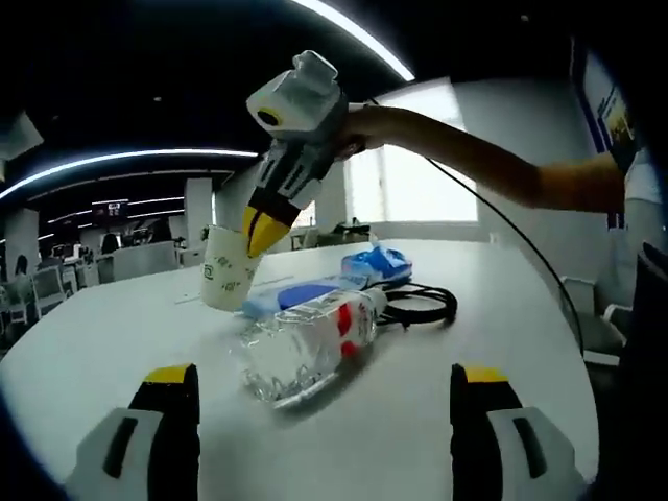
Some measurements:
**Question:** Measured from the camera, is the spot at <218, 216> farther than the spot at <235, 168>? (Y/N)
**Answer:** Y

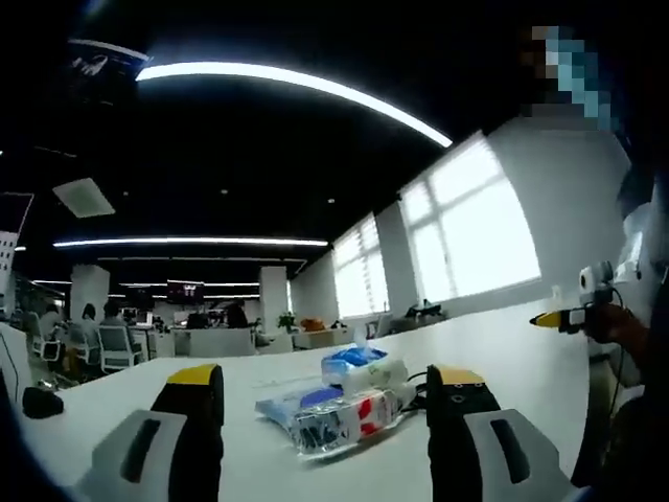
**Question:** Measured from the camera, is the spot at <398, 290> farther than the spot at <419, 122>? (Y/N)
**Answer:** Y

